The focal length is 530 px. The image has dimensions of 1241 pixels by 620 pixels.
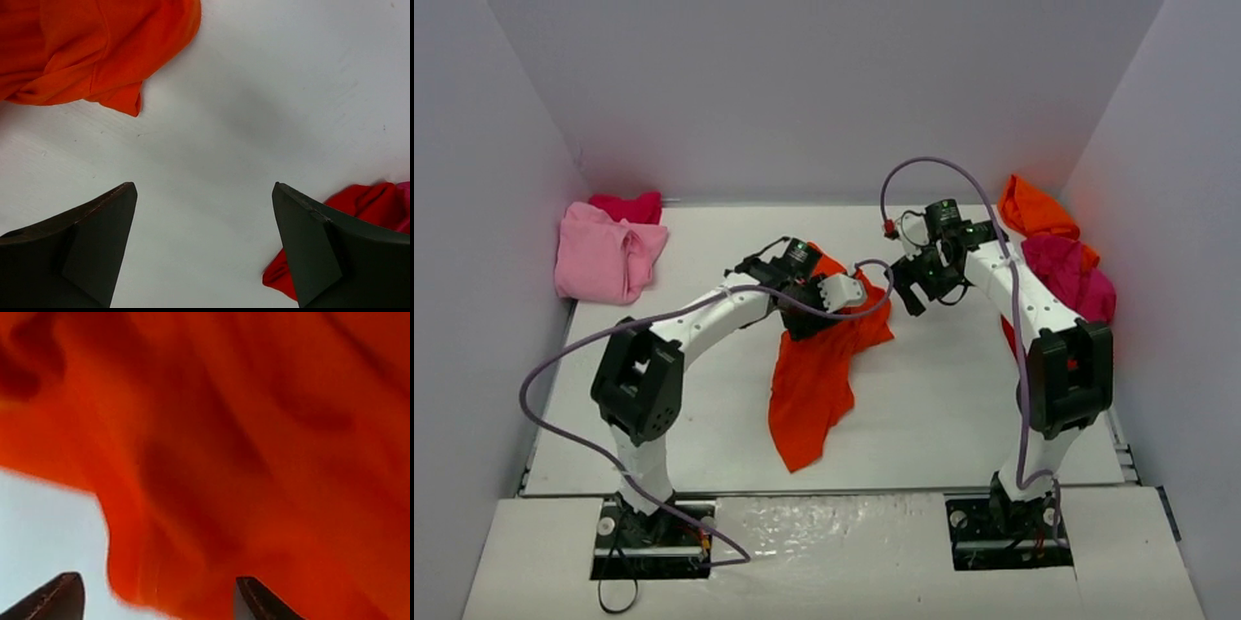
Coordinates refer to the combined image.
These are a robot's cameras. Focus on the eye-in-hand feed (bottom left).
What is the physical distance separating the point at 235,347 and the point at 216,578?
0.301 feet

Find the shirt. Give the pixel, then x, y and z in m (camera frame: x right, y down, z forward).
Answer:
(289, 438), at (0.030, -0.009, 0.190)

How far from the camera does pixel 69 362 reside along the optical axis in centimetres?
19.2

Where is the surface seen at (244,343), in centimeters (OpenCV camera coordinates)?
(1.4, -4.2, 18.9)

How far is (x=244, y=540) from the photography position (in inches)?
8.33

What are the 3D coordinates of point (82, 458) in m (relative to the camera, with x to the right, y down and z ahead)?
(-0.051, -0.003, 0.215)

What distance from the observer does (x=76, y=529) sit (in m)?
0.234

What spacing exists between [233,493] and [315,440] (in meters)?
0.038

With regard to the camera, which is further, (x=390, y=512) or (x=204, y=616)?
(x=204, y=616)

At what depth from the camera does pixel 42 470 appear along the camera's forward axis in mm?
223

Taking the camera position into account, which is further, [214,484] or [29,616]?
[214,484]

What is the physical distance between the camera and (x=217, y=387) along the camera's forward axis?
19.6cm

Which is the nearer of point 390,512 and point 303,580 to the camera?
point 390,512

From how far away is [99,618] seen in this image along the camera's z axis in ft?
0.804

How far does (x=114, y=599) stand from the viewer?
0.241m

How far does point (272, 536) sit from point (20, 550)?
119 mm

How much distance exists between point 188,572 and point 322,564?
2.15 inches

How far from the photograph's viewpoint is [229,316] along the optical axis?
0.186m
